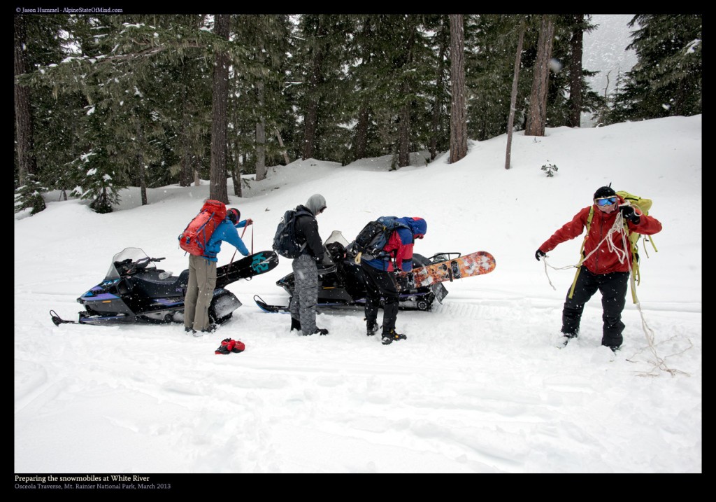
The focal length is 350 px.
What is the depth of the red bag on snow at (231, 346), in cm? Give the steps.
Opposite edges: (214, 351), (245, 347)
Actual span ≈ 37.4 cm
Span in the image = √((245 - 214)² + (351 - 347)²) = 31 px
Depth = focal length · actual span / span in the image = 350 · 37.4 / 31 = 422.3 cm
